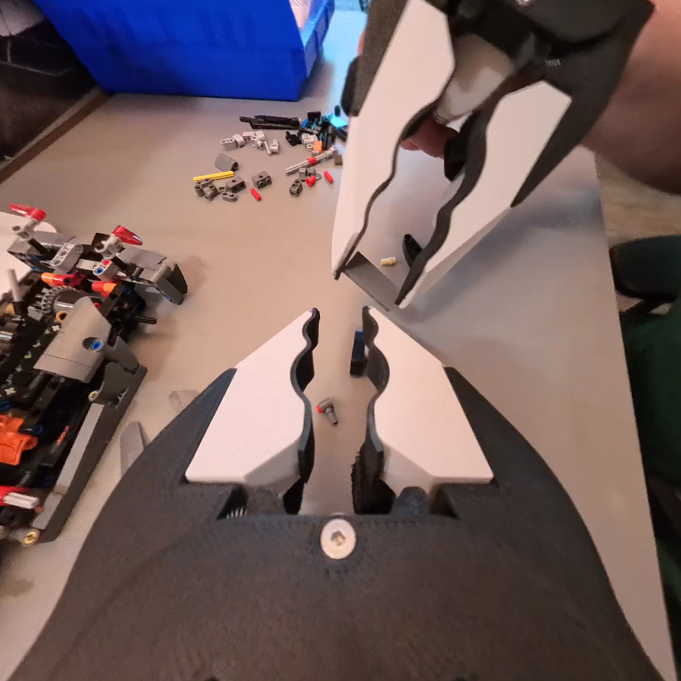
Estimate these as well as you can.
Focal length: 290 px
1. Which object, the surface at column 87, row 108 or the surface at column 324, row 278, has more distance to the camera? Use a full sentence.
When the surface at column 87, row 108 and the surface at column 324, row 278 are compared by camera distance, the farther is the surface at column 87, row 108.
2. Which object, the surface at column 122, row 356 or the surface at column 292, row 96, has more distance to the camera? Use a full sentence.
When the surface at column 122, row 356 and the surface at column 292, row 96 are compared by camera distance, the farther is the surface at column 292, row 96.
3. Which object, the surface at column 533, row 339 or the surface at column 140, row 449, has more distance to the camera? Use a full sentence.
When the surface at column 533, row 339 and the surface at column 140, row 449 are compared by camera distance, the farther is the surface at column 533, row 339.
